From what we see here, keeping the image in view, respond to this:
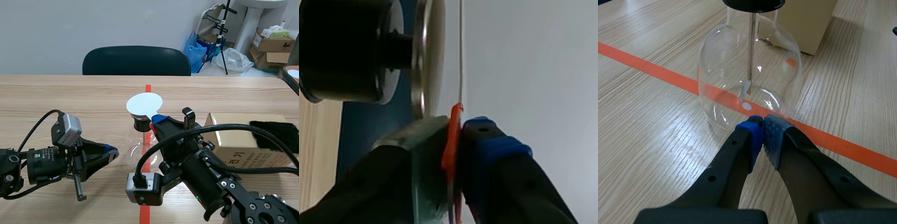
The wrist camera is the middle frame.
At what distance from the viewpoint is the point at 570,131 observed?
63.06 inches

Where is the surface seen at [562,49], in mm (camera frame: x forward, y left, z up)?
(1248, -334, 182)

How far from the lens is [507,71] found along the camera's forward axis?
1.37 metres

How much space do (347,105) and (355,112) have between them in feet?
0.04

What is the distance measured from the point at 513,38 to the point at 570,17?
17.9cm

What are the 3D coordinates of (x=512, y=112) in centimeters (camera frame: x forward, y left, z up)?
(154.9, -23.1, 0.0)

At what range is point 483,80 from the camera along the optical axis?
143.1cm

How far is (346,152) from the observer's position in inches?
21.92

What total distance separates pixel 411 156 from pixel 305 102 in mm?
350

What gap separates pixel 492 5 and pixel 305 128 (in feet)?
2.70

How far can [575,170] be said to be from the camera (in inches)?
72.11

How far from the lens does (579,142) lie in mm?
1644

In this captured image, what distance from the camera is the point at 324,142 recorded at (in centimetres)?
48.6

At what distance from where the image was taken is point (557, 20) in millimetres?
1161

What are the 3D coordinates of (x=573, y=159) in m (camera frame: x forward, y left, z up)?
(1.768, -0.522, -0.200)

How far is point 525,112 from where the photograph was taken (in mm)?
1537

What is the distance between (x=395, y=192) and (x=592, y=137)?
5.306 ft
